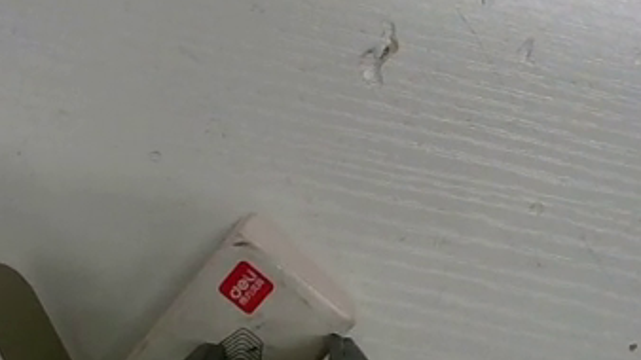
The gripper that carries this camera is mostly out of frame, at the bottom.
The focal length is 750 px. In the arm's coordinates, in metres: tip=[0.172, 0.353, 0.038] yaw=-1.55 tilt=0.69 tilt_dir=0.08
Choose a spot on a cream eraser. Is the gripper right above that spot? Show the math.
Cream eraser: at (258, 300)
Where the gripper would land: (279, 347)
Error right in the image ≈ -0.004 m
Error up in the image ≈ 0.010 m
Image right, in the arm's axes = (cos(yaw), sin(yaw)) = (cos(-1.55), sin(-1.55)) = (0.021, -1.000)
Image up, in the arm's axes = (-sin(yaw), cos(yaw)) = (1.000, 0.021)
Move = error right * image right + error up * image up = -0.004 * (0.021, -1.000) + 0.010 * (1.000, 0.021) = (0.010, 0.004) m
Target = tip + move = (0.172, 0.353) + (0.010, 0.004) = (0.182, 0.357) m
Distance to move = sqrt(0.010^2 + 0.004^2) = 0.011 m
Lined up (within 0.02 m)? 0.011 < 0.02, so yes
